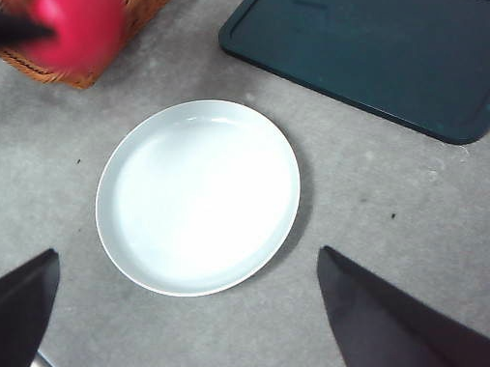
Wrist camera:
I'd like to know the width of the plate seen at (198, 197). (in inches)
7.3 in or so.

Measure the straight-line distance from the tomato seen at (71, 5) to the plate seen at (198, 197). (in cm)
They're about 20.3 cm apart.

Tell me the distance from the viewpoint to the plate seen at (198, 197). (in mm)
393 mm, roughly.

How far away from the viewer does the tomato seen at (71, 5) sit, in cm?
I'd estimate 25.3 cm.

